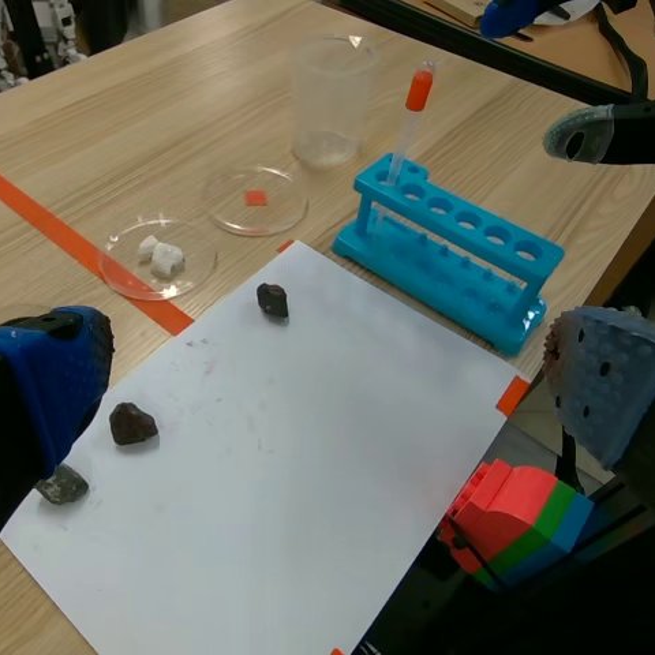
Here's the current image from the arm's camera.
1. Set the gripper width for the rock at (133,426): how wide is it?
approximately 24 mm
